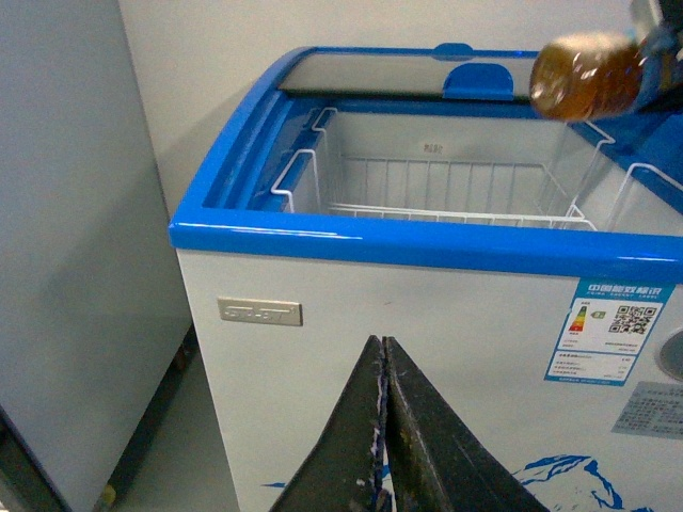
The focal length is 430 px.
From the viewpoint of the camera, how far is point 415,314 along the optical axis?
33.2cm

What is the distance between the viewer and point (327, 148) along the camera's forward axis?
63.3cm

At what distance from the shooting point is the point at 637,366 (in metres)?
0.333

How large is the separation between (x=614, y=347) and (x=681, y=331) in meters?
0.045

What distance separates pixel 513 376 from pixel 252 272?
23.1 cm

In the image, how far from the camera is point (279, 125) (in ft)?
1.562

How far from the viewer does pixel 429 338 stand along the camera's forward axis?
0.344 m

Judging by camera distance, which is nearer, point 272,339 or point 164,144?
point 272,339

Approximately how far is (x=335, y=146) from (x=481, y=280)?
1.559 ft

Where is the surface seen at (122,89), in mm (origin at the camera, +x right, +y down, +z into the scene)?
(-404, -319, 778)

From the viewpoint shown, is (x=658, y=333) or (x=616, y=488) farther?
(x=616, y=488)

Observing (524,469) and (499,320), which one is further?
(524,469)

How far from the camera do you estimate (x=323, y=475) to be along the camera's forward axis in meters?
0.061

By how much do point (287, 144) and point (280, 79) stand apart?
0.092 meters

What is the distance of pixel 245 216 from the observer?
319 millimetres

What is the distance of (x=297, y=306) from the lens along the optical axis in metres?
0.342

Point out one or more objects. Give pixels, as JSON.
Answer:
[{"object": "grey-white cabinet", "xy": [64, 236]}]

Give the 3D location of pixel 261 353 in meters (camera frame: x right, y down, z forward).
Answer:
(-0.070, 0.081, 0.378)
